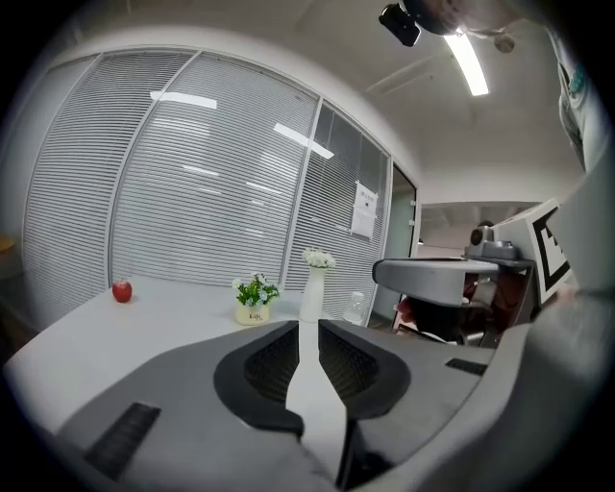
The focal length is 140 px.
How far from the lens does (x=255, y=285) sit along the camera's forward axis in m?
0.486

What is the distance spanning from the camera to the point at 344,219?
1.233 metres

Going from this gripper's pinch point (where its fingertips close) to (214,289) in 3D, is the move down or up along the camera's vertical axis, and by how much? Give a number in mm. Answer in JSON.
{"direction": "down", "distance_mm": 185}

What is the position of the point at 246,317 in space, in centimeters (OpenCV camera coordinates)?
(-22.2, 25.2, 46.2)

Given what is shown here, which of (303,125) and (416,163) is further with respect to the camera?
(416,163)

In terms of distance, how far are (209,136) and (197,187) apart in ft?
1.100

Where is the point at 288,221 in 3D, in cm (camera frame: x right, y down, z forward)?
(-13.9, -17.4, 97.9)

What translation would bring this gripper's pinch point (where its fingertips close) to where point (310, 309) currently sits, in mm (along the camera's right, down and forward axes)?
(0, 214, 474)

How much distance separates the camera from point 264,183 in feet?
2.847

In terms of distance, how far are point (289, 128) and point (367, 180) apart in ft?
2.981

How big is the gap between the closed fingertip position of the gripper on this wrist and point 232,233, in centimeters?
84.0

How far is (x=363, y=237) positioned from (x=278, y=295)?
1109 mm

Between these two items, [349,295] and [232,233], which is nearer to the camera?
[232,233]

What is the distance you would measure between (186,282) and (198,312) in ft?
1.184

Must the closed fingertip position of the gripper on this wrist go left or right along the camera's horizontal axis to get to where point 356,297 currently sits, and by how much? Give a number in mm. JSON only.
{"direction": "right", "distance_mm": 149}

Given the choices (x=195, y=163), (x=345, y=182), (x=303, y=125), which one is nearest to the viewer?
(x=195, y=163)

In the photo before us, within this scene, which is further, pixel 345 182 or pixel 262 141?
pixel 345 182

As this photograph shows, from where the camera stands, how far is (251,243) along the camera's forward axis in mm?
863

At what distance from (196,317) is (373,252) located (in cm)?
154.9

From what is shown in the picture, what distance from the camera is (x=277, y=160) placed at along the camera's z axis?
0.893 metres

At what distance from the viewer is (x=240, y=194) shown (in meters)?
0.802

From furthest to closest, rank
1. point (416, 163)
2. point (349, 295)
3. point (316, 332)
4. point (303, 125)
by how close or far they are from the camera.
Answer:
point (416, 163)
point (349, 295)
point (303, 125)
point (316, 332)

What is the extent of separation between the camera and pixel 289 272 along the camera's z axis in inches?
39.53

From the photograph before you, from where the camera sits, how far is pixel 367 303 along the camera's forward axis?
4.993ft

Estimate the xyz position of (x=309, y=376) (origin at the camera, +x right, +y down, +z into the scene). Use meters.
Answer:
(0.002, 0.317, 0.284)

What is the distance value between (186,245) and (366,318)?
184.6cm

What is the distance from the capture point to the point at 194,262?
0.697 m
